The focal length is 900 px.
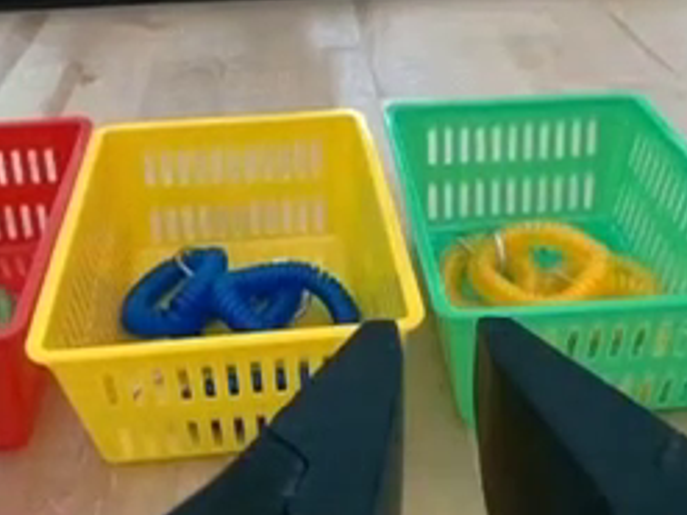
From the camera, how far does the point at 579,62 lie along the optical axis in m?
0.558

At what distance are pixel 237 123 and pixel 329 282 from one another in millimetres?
83

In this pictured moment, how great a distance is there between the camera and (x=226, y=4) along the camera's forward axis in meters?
0.674

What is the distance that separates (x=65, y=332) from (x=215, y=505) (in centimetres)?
21.7

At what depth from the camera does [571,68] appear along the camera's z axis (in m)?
0.550

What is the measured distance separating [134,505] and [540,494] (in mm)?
216

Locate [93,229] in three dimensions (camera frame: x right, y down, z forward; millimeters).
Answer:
(-89, -10, 322)

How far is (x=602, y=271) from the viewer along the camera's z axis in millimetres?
319

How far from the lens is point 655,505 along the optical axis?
0.063 metres

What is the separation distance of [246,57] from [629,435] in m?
0.537

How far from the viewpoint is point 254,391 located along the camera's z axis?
0.866 feet

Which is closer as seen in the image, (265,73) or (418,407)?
(418,407)

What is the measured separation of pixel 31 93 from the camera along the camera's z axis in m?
0.543

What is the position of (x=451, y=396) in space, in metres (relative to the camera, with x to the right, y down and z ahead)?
(0.037, 0.047, 0.309)

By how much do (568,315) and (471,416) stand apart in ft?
0.171

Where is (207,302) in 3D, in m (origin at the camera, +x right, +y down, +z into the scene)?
(-0.048, 0.015, 0.317)

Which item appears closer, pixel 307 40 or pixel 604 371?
pixel 604 371

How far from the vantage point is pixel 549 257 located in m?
0.335

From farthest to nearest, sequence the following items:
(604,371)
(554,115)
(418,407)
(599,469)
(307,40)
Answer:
(307,40), (554,115), (418,407), (604,371), (599,469)

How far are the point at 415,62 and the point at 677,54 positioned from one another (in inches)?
6.60

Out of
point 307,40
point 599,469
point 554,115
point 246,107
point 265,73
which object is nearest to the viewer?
point 599,469

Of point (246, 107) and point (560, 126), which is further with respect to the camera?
point (246, 107)

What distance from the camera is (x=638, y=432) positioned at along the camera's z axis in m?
0.074
